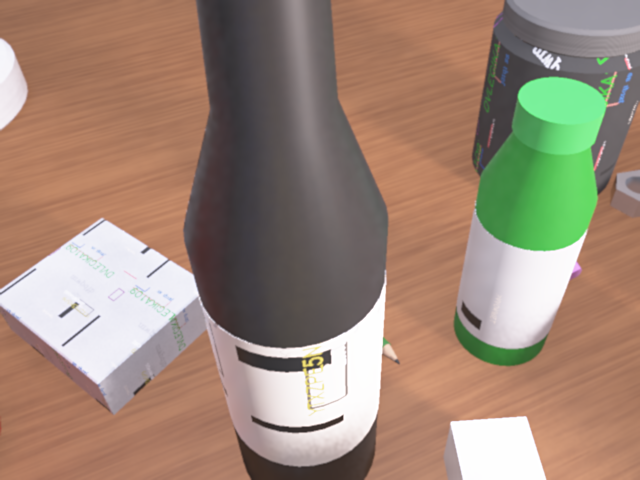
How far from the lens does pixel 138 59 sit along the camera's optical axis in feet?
1.734

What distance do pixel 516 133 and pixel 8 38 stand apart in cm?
49.9

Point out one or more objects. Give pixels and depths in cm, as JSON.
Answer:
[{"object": "box", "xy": [105, 312], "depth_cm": 30.4}]

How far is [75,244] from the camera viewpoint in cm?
33.8

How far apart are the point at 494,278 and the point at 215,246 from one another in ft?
0.481

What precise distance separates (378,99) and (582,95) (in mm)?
256

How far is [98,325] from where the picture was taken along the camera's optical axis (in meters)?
0.299

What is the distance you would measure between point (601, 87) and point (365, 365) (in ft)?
0.677

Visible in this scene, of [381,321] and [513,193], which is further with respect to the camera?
[513,193]

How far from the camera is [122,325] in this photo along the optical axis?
29.9 centimetres

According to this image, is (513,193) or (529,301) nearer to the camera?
(513,193)

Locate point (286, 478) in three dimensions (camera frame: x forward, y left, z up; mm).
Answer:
(244, 13, -92)

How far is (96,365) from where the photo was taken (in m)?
0.283

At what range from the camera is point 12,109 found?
1.528 feet

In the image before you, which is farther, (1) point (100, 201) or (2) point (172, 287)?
(1) point (100, 201)

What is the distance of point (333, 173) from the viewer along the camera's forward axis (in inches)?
6.15

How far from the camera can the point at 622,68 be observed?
0.315 metres

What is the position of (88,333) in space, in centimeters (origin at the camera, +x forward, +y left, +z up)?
(29.6, 10.8, -4.4)
